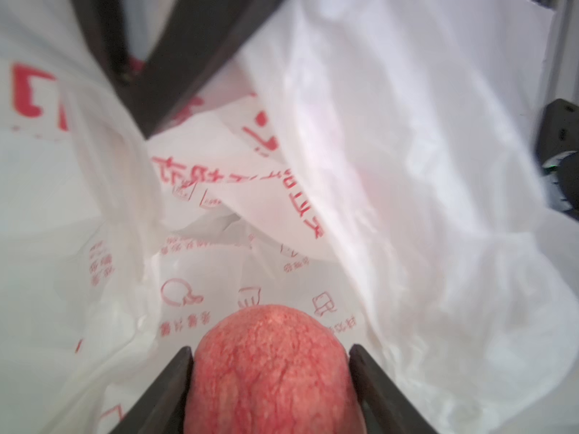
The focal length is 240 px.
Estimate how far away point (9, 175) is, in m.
0.214
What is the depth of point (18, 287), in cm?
19.5
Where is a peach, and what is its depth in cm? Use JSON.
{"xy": [270, 375], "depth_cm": 7.1}
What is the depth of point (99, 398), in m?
0.182
